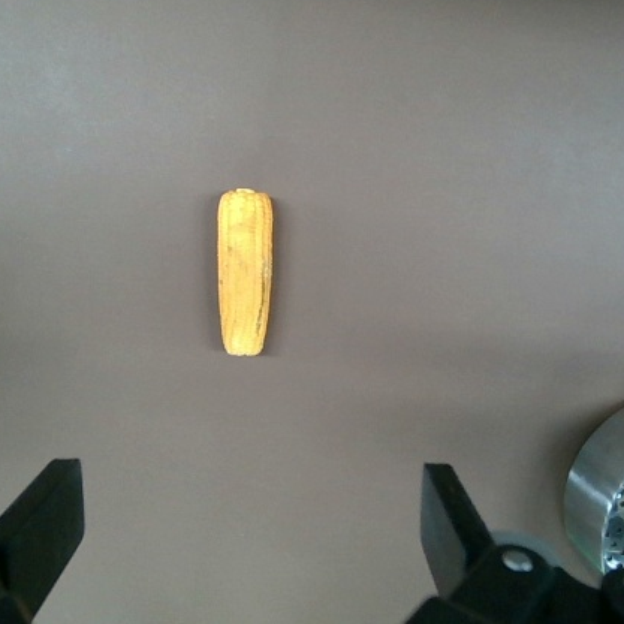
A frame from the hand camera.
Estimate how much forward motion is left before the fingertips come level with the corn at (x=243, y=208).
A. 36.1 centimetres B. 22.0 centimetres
A. 36.1 centimetres
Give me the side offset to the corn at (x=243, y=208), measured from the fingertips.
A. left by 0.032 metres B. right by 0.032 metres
A. left by 0.032 metres
